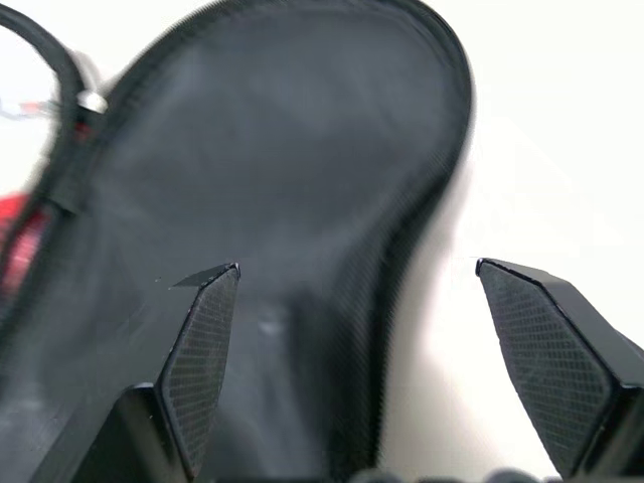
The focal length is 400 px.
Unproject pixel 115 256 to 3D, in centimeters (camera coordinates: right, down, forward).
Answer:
(-8.6, 0.6, 16.8)

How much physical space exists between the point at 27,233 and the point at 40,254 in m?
0.01

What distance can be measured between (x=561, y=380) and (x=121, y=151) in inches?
7.55

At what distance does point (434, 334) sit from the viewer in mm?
130

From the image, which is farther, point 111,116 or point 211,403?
point 111,116

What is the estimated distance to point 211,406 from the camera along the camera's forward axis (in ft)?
0.26

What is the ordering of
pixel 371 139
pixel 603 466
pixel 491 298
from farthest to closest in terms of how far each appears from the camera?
pixel 371 139
pixel 491 298
pixel 603 466

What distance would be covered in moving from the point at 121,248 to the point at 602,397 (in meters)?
0.17

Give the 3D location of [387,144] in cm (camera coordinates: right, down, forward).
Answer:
(2.6, -3.7, 15.0)

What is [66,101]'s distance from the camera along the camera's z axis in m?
0.20

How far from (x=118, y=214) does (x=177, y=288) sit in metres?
0.12

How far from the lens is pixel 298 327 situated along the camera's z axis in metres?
0.12

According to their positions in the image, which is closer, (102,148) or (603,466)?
(603,466)

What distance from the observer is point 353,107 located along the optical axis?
0.16m

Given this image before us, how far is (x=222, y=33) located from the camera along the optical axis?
197 mm

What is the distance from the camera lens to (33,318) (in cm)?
16.4

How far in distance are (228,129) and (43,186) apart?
0.297 feet

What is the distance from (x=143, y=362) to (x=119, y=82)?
188 mm

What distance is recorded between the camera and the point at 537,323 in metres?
0.08

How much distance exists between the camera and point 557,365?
0.07m

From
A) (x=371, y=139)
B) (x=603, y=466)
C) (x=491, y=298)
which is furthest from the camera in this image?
(x=371, y=139)

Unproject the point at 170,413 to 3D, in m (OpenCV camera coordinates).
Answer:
(-0.023, 0.027, 0.061)

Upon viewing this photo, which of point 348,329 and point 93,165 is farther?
point 93,165
